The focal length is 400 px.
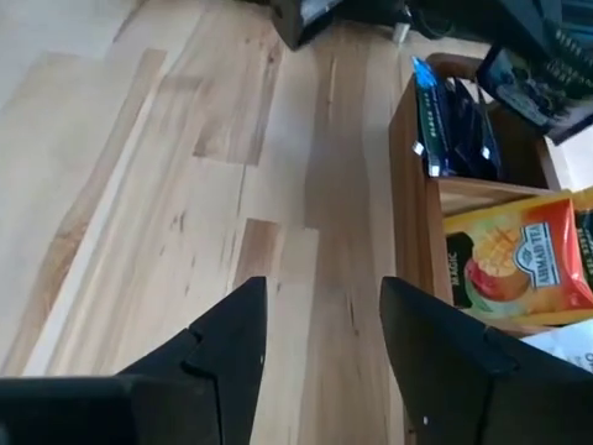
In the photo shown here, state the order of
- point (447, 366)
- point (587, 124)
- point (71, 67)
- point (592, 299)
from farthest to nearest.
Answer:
point (71, 67)
point (587, 124)
point (592, 299)
point (447, 366)

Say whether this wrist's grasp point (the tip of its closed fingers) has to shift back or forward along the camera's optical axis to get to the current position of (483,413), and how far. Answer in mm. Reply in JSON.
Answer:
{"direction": "back", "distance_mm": 49}

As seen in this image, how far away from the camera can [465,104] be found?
0.741ft

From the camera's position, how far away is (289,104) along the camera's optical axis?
0.295 meters

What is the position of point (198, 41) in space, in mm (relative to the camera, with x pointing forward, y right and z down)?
(320, -79, -145)

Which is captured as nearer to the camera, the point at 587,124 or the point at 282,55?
the point at 587,124

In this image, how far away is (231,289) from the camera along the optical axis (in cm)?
21.9

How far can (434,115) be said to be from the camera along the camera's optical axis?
213 mm

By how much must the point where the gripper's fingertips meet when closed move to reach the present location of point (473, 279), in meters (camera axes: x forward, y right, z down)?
(0.094, 0.080, 0.010)

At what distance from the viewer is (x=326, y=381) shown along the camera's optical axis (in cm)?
20.0

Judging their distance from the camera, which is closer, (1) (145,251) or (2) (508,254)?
(2) (508,254)

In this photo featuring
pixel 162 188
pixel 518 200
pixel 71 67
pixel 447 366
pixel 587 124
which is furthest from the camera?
pixel 71 67

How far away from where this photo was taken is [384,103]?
12.10 inches

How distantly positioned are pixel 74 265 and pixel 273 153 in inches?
5.41

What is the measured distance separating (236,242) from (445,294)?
0.117 m

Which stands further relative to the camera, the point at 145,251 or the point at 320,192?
the point at 320,192

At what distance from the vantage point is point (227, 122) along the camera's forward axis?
0.918 ft

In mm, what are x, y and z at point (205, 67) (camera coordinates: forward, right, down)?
(306, -70, -119)

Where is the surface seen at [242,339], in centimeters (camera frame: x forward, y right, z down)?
(7.3, -1.0, 2.1)

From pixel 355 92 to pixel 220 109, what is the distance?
0.104 meters

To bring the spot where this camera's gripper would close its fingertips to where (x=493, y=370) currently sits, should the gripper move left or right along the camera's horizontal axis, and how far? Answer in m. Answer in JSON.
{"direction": "right", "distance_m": 0.020}

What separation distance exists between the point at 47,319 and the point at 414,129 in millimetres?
216

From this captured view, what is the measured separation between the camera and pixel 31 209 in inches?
9.01

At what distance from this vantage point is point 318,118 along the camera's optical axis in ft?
0.958

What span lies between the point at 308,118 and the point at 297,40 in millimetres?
113

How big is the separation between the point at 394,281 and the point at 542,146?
183mm

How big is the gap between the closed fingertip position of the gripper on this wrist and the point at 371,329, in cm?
11.8
